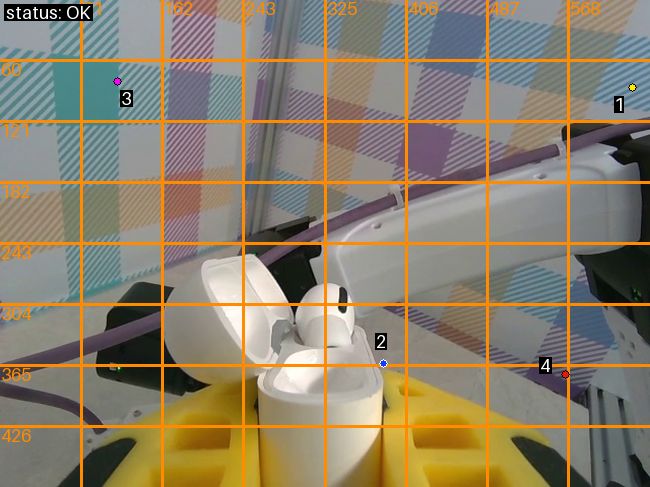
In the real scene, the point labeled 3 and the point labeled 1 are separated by 0.723 metres, point to point.
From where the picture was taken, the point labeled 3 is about 0.567 metres away.
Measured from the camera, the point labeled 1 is 0.548 metres away.
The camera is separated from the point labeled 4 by 0.685 metres.
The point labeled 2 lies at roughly 0.612 metres from the camera.
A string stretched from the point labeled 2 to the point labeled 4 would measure 0.339 metres.
